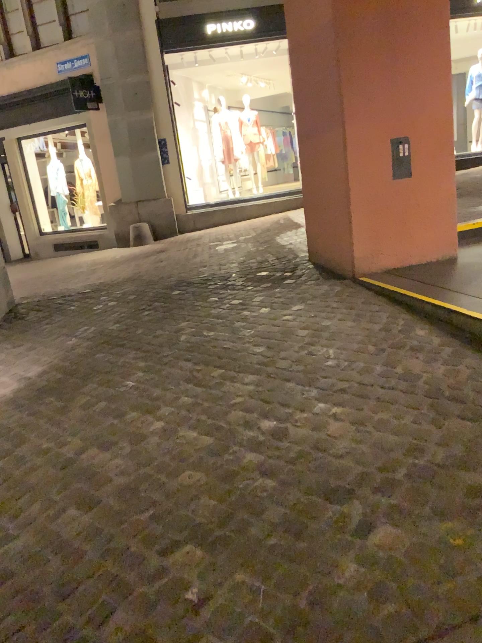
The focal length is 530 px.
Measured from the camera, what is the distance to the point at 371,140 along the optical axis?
4043 millimetres

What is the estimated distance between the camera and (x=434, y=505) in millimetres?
1777

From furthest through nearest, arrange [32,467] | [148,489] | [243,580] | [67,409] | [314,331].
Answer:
[314,331]
[67,409]
[32,467]
[148,489]
[243,580]

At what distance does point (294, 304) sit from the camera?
156 inches

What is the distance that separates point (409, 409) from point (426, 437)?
22 centimetres

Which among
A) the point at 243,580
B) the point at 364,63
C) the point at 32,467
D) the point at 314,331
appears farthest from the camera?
the point at 364,63

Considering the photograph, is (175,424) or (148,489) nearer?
(148,489)

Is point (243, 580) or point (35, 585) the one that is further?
point (35, 585)

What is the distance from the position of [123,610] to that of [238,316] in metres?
2.50

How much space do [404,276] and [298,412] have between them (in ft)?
6.32

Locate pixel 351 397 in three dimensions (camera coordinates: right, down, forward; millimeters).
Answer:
(528, 390, 2525)

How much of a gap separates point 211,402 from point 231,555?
43.0 inches

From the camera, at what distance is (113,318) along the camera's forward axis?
448 cm

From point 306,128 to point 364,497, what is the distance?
319 cm

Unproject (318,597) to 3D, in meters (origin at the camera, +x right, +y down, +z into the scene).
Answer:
(0.23, 0.81, 1.53)

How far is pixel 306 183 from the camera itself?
14.9ft

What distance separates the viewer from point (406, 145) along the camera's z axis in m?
4.11

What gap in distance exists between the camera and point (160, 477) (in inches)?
88.6

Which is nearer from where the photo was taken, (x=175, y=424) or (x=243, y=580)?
(x=243, y=580)

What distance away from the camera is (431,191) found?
4215 mm

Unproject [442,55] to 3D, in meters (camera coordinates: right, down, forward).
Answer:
(1.51, -1.93, 3.98)

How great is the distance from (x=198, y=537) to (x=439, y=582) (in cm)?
80

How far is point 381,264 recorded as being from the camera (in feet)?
14.1
